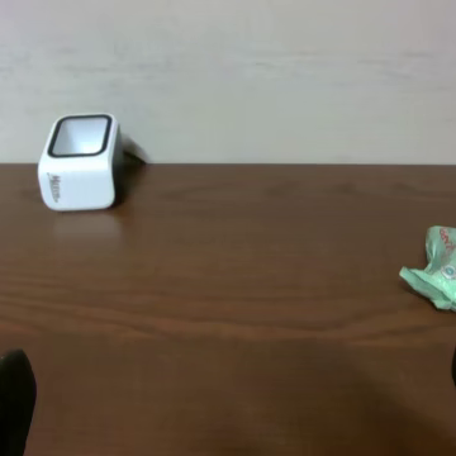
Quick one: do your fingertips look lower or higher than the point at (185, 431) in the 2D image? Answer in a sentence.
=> In the 2D image, the fingertips appear higher than the point at (185, 431).
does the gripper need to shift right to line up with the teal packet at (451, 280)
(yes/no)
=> Yes
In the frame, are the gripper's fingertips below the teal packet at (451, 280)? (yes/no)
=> Yes.
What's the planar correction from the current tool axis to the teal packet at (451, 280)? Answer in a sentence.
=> To center the teal packet at (451, 280) on the tool axis, the gripper moves 17.7 centimetres right and 10.7 centimetres down.
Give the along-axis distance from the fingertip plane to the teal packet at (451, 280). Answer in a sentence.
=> The axial distance from the jaws to the teal packet at (451, 280) is 21.4 centimetres.
